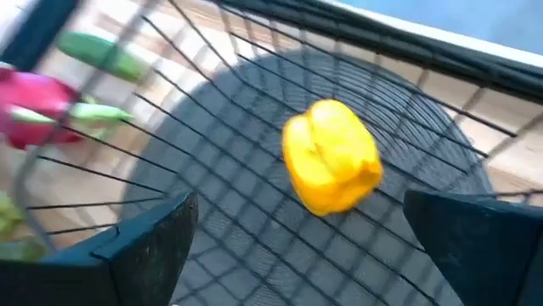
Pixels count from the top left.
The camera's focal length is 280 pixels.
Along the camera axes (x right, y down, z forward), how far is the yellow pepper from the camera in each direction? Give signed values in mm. (38, -1, 195)
